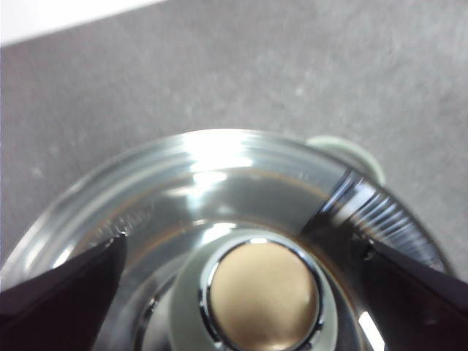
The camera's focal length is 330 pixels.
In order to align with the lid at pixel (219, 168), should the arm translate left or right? left
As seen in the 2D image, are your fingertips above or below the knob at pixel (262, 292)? Above.
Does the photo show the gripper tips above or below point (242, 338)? Above.
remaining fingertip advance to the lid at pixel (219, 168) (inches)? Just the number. 3.8
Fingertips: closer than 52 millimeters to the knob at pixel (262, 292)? Yes.
